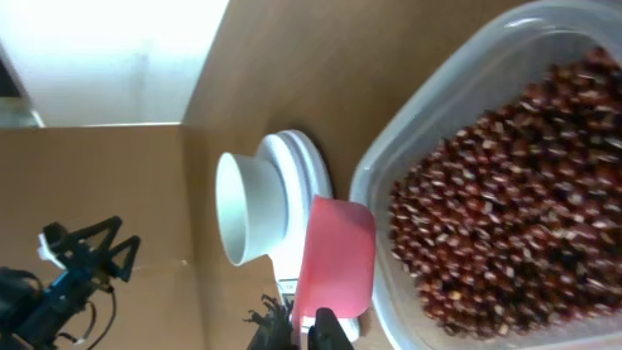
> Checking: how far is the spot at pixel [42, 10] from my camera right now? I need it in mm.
The camera is 664 mm from the spot at pixel [42, 10].
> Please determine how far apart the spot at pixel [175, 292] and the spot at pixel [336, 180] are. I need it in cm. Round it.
My estimate is 89 cm.
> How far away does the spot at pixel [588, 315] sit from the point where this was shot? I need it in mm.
Somewhere near 154 mm.
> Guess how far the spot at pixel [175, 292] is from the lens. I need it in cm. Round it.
113 cm or so.
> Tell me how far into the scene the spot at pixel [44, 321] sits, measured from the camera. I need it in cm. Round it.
59 cm from the camera.
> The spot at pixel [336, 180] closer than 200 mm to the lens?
nope
